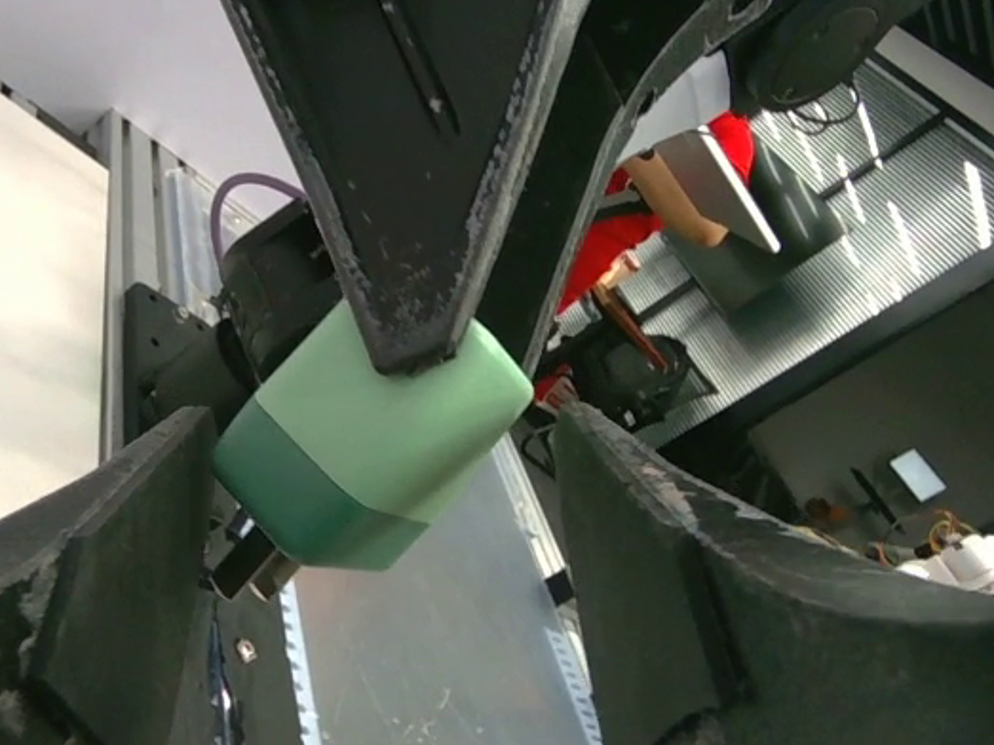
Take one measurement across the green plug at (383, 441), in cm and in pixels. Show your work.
Physical size ≈ 3.4 cm
Opposite edges: (291, 356), (449, 502)
Size in pixels = √((449 − 291)² + (502 − 356)²) = 215 px
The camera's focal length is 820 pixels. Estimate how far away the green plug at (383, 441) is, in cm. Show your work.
Depth = focal length × physical size ÷ size in pixels = 820 × 3.4 ÷ 215 = 13.0 cm
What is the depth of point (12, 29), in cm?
59.6
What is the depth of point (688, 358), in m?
4.129
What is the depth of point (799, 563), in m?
0.075
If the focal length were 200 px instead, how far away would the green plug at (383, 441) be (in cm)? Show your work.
Depth = focal length × physical size ÷ size in pixels = 200 × 3.4 ÷ 215 = 3.2 cm
